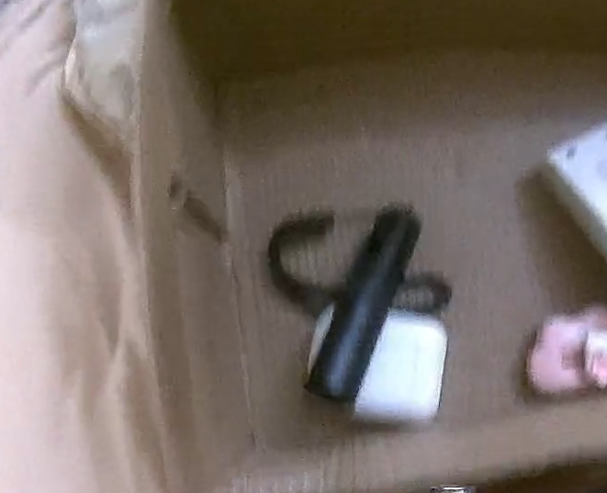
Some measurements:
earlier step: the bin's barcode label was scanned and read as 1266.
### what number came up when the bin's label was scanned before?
the label was read as 1266.

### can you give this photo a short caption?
small items in a cardboard box

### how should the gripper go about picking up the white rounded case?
move the black stick lying across it out of the way first, then grip the case gently by its sides.

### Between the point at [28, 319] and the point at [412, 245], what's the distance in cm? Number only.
19.8

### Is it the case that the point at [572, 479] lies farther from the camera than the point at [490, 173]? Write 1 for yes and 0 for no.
0

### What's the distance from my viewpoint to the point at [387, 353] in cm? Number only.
21.6

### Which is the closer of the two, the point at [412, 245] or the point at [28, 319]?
point at [412, 245]

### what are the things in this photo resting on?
they're on the bottom of what looks like an open brown cardboard box.

